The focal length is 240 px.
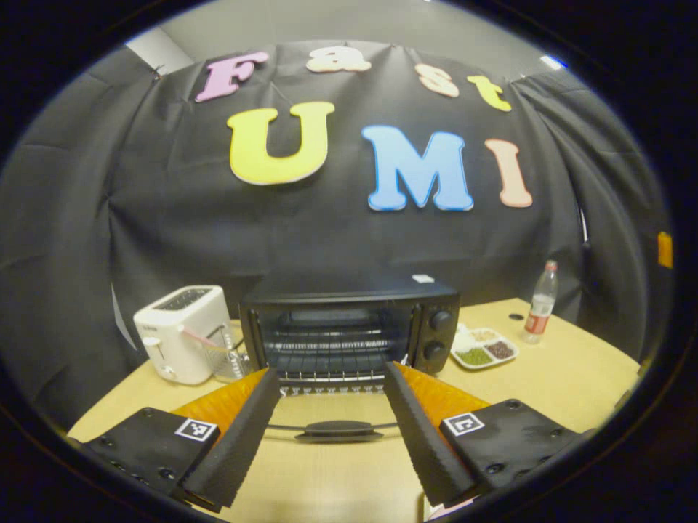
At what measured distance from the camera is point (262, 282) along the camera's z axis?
427mm

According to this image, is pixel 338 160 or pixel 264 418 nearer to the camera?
pixel 264 418

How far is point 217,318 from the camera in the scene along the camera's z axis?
0.436m

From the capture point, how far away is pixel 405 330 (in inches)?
14.76

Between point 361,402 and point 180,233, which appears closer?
point 361,402

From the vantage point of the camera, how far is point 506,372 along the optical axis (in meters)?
0.339

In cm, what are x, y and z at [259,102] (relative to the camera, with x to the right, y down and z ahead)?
(-27.7, -61.6, 56.4)

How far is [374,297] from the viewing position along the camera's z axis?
1.077 feet

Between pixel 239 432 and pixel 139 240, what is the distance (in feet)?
2.755

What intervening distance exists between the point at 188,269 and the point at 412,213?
2.356 ft

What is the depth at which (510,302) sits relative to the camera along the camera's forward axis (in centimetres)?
69.8

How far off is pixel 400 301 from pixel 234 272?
0.512 meters

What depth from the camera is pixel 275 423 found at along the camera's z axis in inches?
10.41

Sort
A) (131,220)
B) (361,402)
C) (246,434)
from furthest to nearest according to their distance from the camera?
(131,220) → (361,402) → (246,434)

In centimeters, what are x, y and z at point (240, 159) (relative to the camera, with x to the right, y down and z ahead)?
(-31.3, -35.0, 57.6)

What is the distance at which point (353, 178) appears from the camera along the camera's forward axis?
2.071ft

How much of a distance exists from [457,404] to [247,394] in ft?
0.362

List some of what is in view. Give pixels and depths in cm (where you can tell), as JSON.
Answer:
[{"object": "plastic bottle", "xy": [540, 306]}, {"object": "electric oven", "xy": [353, 331]}, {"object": "white toaster", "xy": [179, 331], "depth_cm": 30.2}, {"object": "wooden tabletop", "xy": [571, 378]}]
